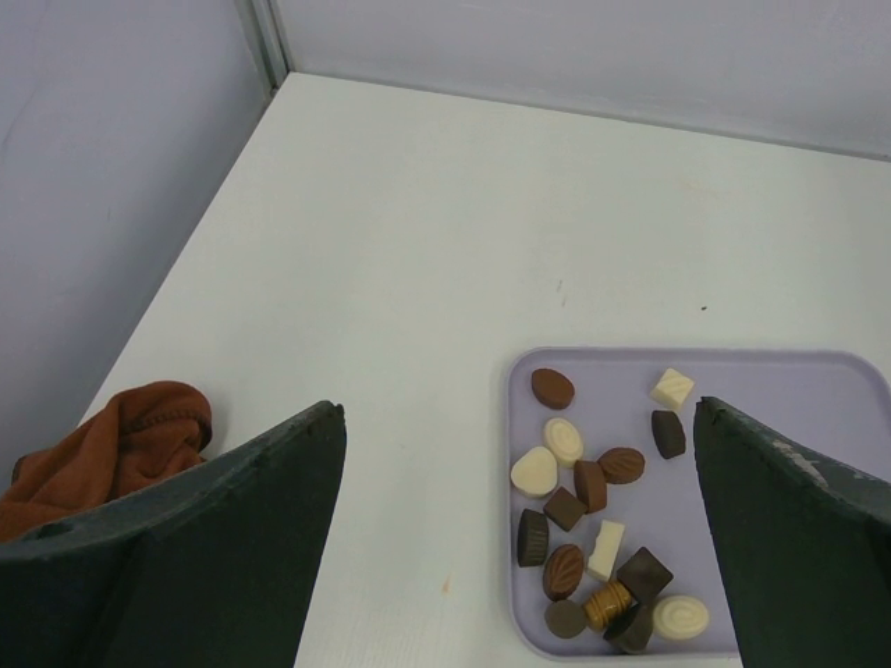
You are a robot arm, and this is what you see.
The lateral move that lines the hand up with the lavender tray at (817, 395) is 23.7 cm right.
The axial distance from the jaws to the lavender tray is 18.6 cm.
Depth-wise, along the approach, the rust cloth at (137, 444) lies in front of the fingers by 10.3 cm.
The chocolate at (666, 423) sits 31.3 cm from the gripper's fingertips.
